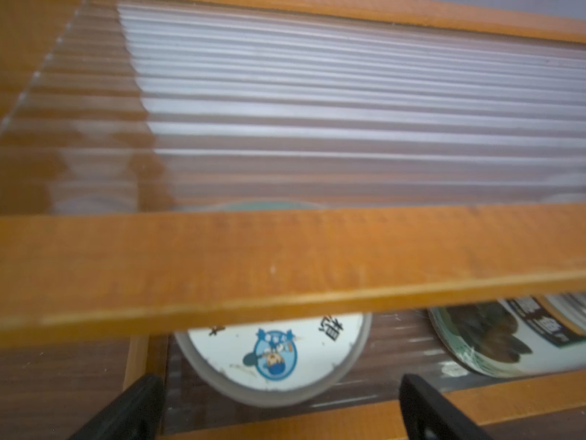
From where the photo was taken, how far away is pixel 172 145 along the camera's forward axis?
6.3 centimetres

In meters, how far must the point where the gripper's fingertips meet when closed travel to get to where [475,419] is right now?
0.157

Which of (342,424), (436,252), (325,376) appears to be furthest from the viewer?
(342,424)

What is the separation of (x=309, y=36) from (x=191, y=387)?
19.8 cm

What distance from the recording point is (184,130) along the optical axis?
0.220 feet

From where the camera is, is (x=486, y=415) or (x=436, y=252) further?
(x=486, y=415)

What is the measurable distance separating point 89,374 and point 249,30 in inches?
8.29

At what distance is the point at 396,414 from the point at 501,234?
0.152 m

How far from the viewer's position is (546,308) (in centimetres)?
12.9

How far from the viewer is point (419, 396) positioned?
7.4 centimetres

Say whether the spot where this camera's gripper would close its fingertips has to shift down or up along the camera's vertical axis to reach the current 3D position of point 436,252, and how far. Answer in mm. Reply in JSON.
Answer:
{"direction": "up", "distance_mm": 51}

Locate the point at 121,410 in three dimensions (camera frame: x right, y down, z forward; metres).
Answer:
(-0.054, 0.055, 0.069)

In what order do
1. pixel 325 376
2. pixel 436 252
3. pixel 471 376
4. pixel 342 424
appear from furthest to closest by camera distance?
pixel 471 376 > pixel 342 424 > pixel 325 376 > pixel 436 252

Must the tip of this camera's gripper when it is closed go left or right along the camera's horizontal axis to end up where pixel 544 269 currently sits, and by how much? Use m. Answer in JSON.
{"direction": "right", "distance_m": 0.057}

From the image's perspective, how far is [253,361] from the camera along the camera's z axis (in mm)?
83

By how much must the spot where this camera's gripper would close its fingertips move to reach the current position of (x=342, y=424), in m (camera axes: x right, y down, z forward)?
(0.036, 0.060, 0.054)

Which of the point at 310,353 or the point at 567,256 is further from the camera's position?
the point at 310,353

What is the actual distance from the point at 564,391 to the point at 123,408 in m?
0.279

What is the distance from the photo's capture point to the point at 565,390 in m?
0.183

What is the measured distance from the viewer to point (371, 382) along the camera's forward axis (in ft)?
0.585

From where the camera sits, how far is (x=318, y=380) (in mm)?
85

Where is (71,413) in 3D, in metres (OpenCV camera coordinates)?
(-0.139, 0.113, 0.137)

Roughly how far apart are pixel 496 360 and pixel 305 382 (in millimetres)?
153

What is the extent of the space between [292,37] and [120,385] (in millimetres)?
212

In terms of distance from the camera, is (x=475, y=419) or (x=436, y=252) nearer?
(x=436, y=252)

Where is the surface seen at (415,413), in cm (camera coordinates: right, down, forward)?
(3.8, 5.6, 7.6)

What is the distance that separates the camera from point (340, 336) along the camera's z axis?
0.303ft
